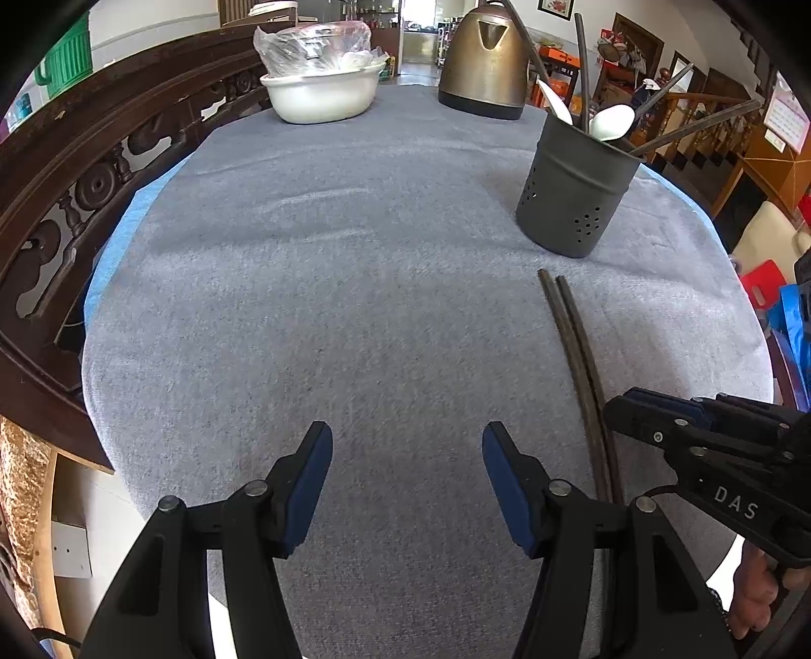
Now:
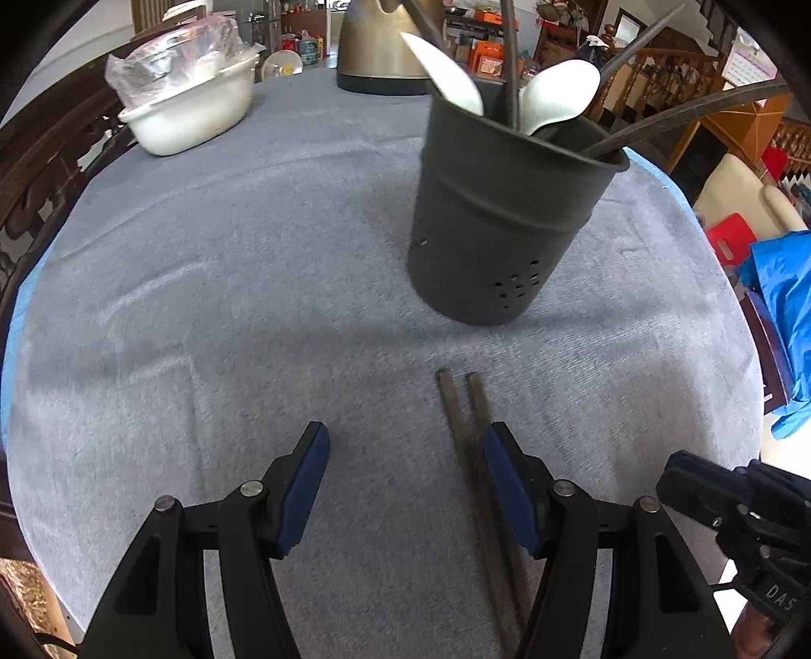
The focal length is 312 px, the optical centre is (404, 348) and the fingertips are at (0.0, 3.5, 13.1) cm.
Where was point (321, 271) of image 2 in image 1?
[460, 209]
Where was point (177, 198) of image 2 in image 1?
[326, 150]
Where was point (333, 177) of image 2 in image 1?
[457, 161]
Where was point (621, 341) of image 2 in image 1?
[651, 287]
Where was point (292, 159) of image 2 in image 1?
[424, 144]
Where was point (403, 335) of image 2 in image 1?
[518, 248]
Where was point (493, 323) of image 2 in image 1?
[570, 255]
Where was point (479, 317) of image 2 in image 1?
[562, 248]
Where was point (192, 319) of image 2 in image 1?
[366, 215]
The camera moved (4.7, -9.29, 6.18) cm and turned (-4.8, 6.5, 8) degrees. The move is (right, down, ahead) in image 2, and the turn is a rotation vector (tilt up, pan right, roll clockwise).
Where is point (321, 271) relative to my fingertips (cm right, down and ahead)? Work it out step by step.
In image 1: (460, 209)
Lens distortion: too large to triangulate
Depth ≈ 16.1 cm
Right of the camera ≈ -4.5 cm
Down from the camera ≈ -4.1 cm
From the fingertips = (right, down, depth) - fingertips = (-4.5, -4.1, 16.1) - (0.0, 3.5, 13.1) = (-4.5, -7.6, 3.0) cm
Between the fingers? no
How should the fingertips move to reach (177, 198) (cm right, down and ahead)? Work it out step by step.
In image 1: (326, 150)
Lens distortion: noticeable, but triangulation still works here
Without the rotation = (326, 150) rotated by (4.8, -6.5, -8) degrees = (249, 119)
Shift in y = 119 - 198 = -79 px
Pixels from centre = 119 - 348 = -229 px
Depth = (focal length · move down - pixels from centre · move ahead) / shift = (312 · (-9.29) - (-229) · 6.18) / (-79) = (-2898.48 - (-1415.22)) / (-79) = -1483.26 / (-79) = 18.8 cm
Right of the camera ≈ -19.2 cm
Down from the camera ≈ -12.7 cm
From the fingertips = (right, down, depth) - fingertips = (-19.2, -12.7, 18.8) - (0.0, 3.5, 13.1) = (-19.2, -16.2, 5.7) cm
Between the fingers? no
